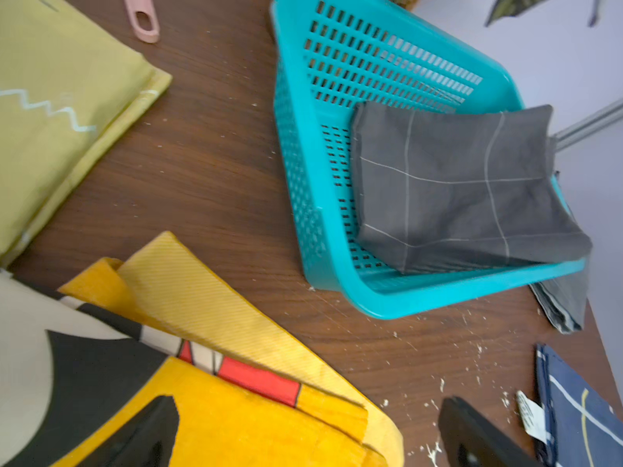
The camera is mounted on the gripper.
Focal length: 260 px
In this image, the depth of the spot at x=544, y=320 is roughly 439 mm.
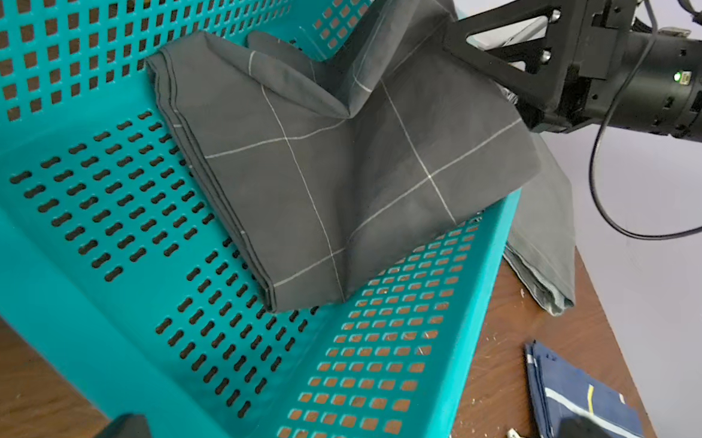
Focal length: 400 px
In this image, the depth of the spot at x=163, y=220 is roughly 243 mm.
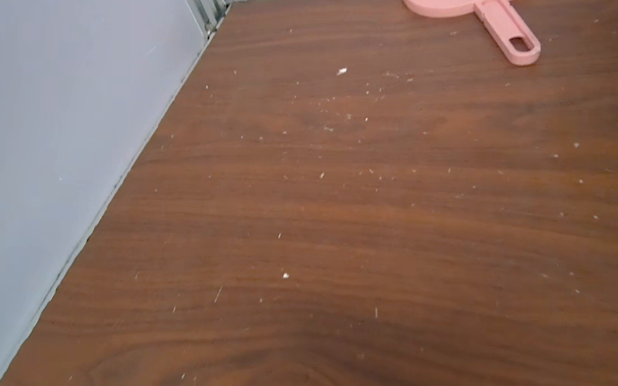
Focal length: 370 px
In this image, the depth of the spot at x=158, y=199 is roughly 296 mm.
